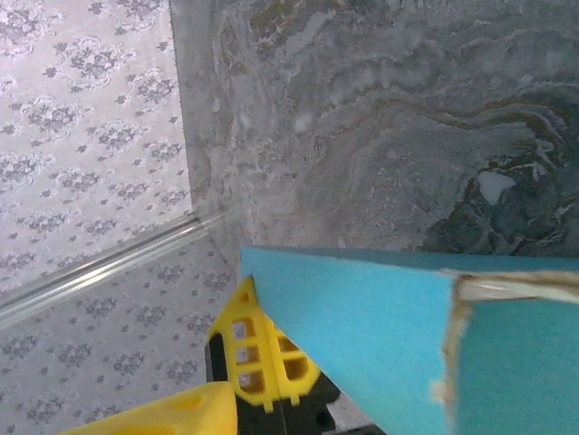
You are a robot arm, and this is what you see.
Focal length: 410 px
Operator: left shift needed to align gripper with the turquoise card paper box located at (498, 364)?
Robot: no
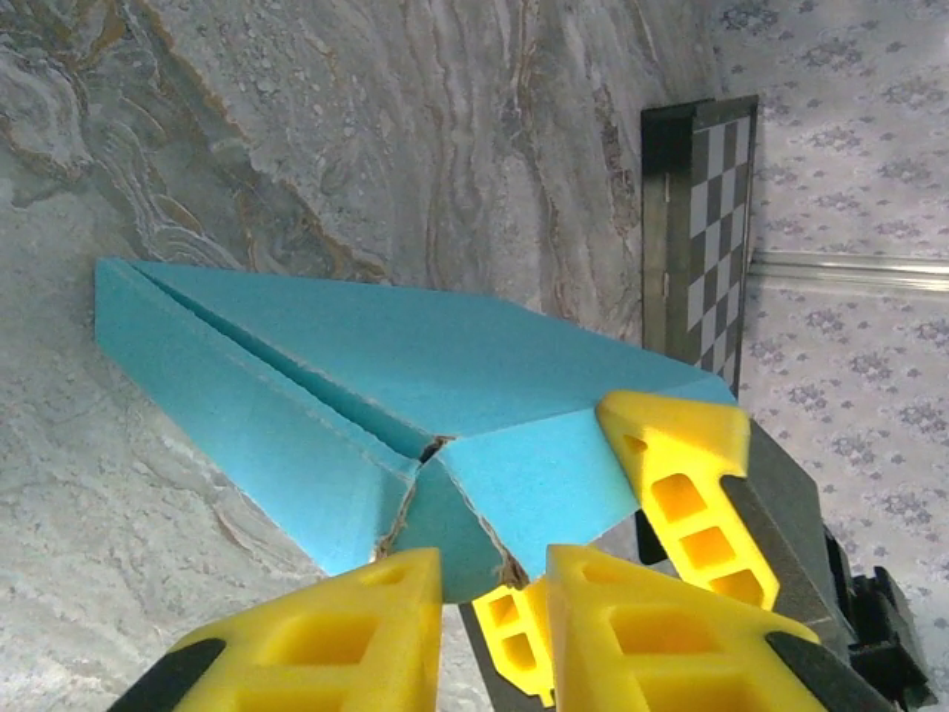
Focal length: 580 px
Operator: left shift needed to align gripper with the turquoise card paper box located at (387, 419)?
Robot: yes
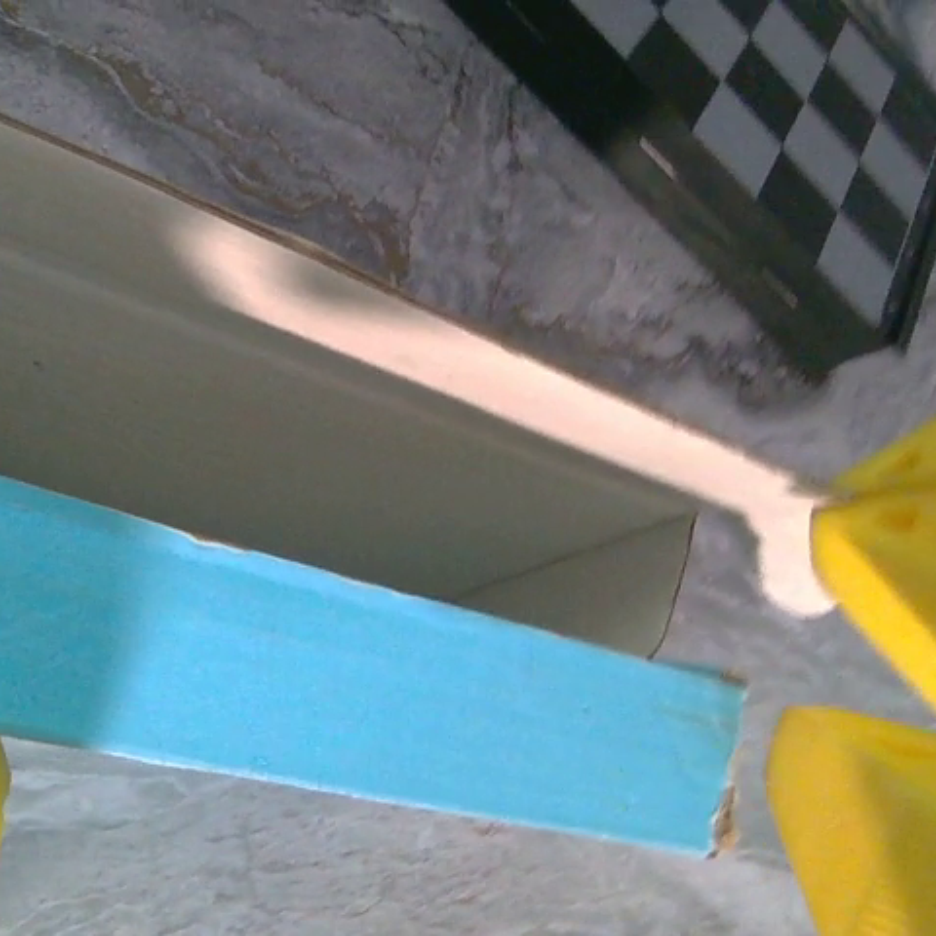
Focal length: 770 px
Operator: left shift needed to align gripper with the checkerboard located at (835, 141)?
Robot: no
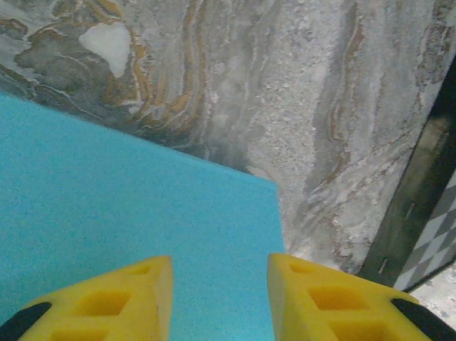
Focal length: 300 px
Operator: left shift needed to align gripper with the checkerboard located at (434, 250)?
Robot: no
